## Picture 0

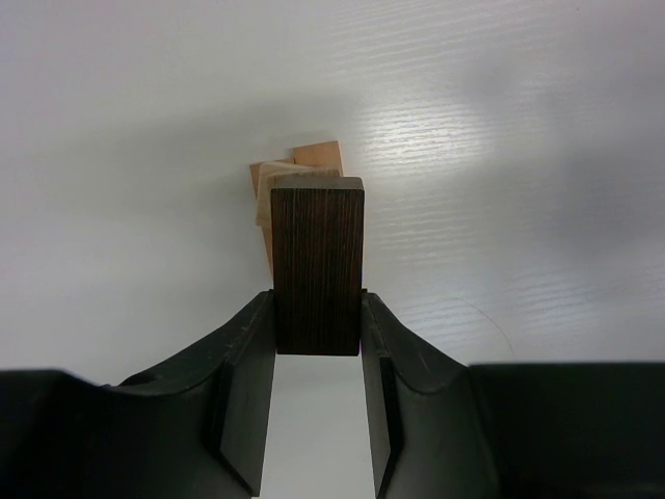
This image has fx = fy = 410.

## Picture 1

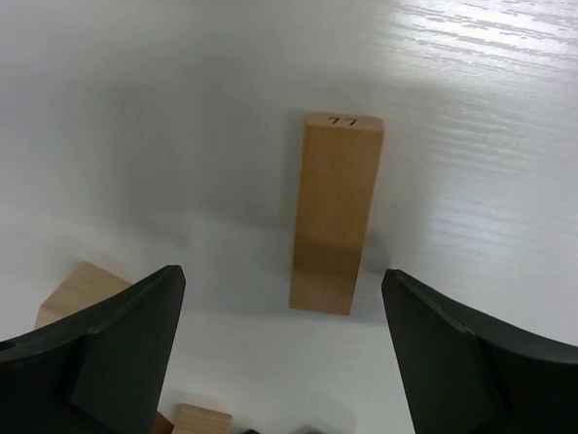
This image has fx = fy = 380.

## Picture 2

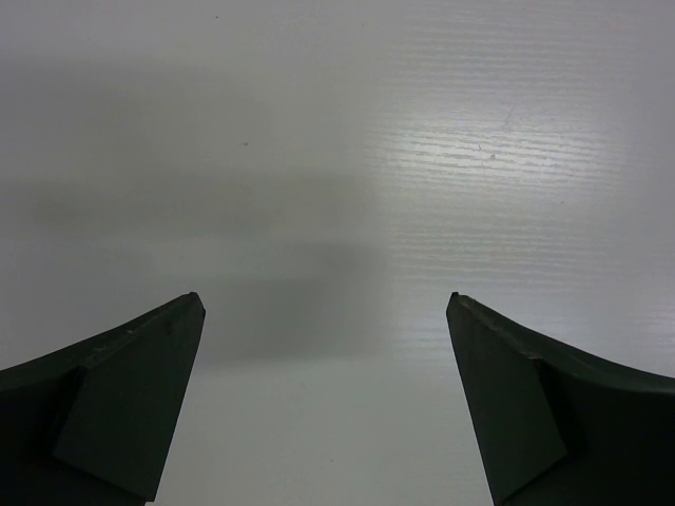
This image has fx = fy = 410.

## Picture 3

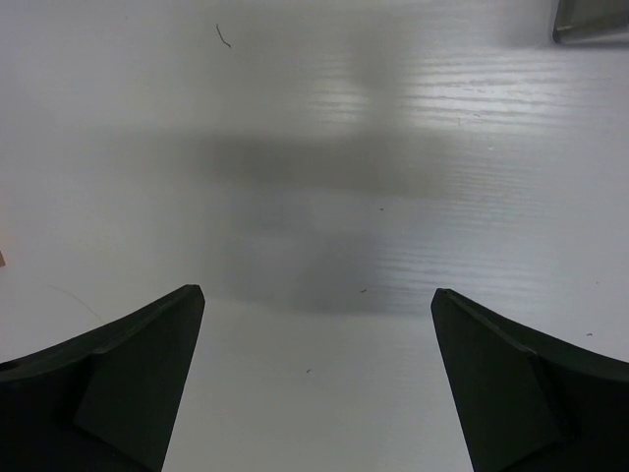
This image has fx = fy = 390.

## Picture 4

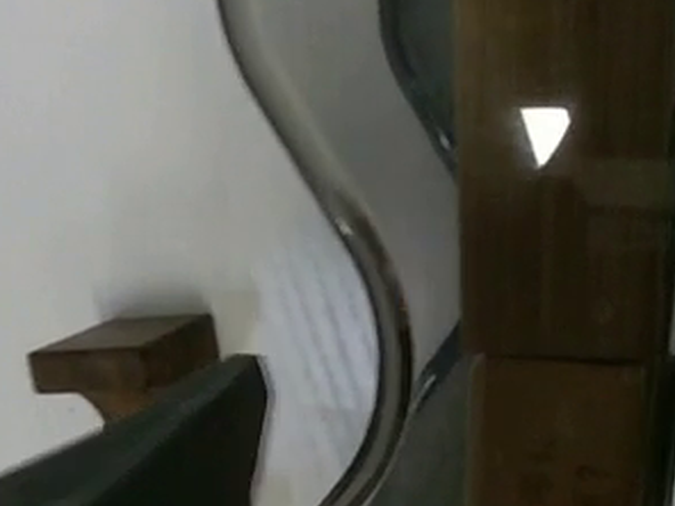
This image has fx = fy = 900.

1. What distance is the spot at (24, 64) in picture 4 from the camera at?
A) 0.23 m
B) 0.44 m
A
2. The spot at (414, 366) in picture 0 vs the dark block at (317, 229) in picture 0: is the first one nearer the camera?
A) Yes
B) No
A
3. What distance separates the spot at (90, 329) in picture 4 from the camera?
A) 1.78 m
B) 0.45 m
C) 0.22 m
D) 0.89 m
C
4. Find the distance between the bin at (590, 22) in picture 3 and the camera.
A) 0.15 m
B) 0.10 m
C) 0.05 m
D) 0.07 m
A
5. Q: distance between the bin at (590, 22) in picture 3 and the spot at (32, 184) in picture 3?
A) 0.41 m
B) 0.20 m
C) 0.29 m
C
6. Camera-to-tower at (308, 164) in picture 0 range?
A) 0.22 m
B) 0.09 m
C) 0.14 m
A
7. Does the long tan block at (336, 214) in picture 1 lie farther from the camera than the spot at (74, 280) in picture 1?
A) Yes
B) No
B
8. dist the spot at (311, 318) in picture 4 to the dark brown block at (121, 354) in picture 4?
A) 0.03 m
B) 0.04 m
B
